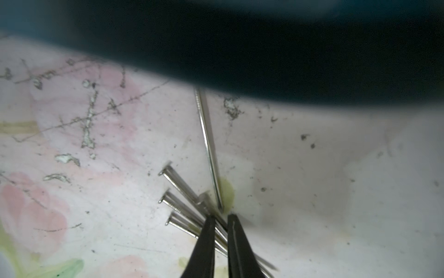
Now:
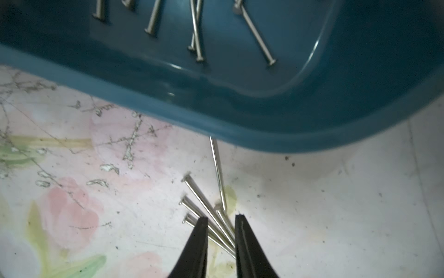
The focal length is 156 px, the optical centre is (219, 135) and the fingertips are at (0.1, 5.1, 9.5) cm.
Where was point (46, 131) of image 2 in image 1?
out of view
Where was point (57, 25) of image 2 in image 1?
out of view
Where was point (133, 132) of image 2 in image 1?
[88, 110]
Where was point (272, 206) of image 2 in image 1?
[281, 201]
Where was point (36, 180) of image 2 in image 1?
out of view
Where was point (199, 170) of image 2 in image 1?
[182, 158]
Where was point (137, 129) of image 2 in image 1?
[93, 105]
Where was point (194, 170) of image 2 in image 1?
[175, 158]
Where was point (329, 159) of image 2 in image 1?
[366, 138]
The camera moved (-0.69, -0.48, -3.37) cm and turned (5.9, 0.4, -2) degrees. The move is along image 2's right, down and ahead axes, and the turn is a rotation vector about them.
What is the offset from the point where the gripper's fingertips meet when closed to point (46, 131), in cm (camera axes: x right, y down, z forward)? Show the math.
Match in image 1: out of view, so can't triangulate
Depth by eye ≈ 13.3 cm
Right of the camera ≈ -14.9 cm
Down from the camera ≈ -0.4 cm
Offset = (right, down, depth) − fingertips = (-14.9, -0.4, 13.3) − (0.1, 5.1, 9.5) = (-15.0, -5.5, 3.8) cm
Is that point where the fingertips would close? no
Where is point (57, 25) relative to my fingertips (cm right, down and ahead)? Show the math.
Match in image 1: out of view, so can't triangulate
Depth by eye ≈ 10.8 cm
Right of the camera ≈ -11.3 cm
Down from the camera ≈ -7.2 cm
Offset = (right, down, depth) − fingertips = (-11.3, -7.2, 10.8) − (0.1, 5.1, 9.5) = (-11.4, -12.3, 1.3) cm
Is that point where the fingertips would close? no
